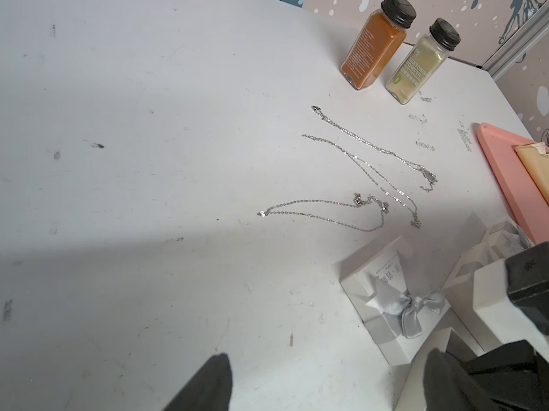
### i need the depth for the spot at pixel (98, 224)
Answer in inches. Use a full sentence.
Measured from the camera, the spot at pixel (98, 224) is 8.4 in away.

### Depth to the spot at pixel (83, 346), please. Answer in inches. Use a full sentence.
The spot at pixel (83, 346) has a depth from the camera of 7.2 in.

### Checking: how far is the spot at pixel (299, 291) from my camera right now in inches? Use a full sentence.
The spot at pixel (299, 291) has a depth from the camera of 9.2 in.

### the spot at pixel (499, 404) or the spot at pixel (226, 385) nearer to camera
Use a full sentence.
In the comparison between the spot at pixel (499, 404) and the spot at pixel (226, 385), the closer to the camera is the spot at pixel (226, 385).

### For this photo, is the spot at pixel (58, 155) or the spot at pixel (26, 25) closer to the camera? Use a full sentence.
Between the spot at pixel (58, 155) and the spot at pixel (26, 25), the lens is nearest to the spot at pixel (58, 155).

